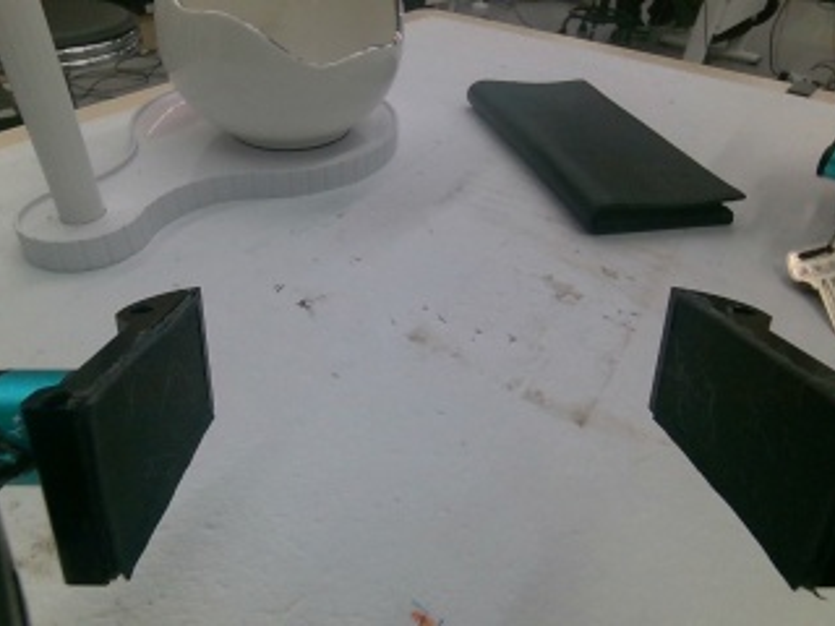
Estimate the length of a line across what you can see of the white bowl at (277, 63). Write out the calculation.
Real size ≈ 11.9 cm
Opposite edges: (170, 74), (395, 74)
Apparent size = 395 − 170 = 225 px
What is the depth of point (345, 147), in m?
0.334
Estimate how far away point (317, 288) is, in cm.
25.2
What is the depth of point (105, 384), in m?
0.070
